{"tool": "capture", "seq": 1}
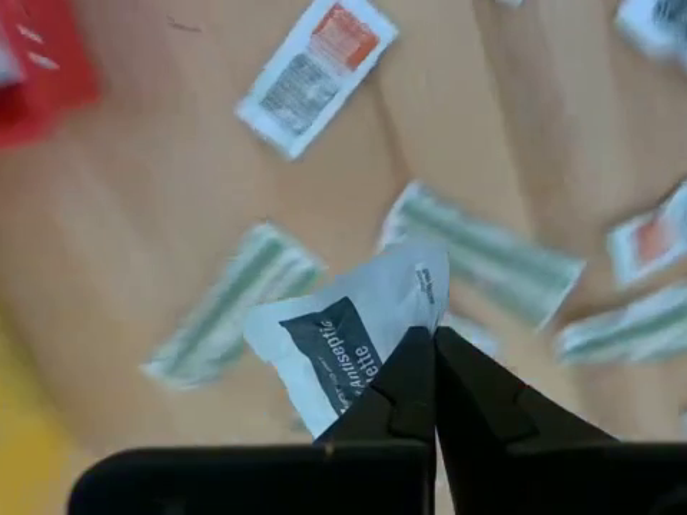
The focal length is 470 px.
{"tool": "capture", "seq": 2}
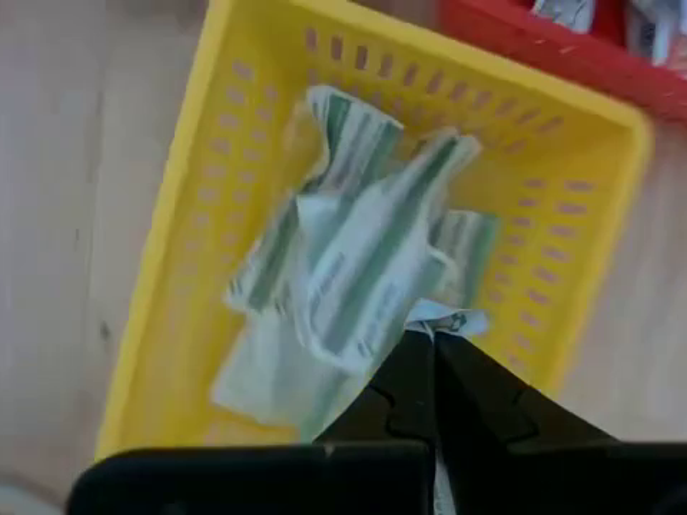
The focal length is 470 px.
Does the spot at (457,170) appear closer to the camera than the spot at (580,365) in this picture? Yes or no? yes
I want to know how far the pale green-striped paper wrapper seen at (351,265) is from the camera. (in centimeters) 14.2 cm
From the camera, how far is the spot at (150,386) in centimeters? 12.9 cm
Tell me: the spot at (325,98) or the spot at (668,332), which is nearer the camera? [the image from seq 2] the spot at (325,98)
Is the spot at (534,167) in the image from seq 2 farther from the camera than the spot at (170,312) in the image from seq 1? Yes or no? no
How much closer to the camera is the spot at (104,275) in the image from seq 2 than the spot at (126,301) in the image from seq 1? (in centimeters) 3.7 cm
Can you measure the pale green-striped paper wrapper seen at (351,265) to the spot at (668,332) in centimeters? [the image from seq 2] 13.6 cm
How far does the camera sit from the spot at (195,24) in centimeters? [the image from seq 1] 17.2 cm
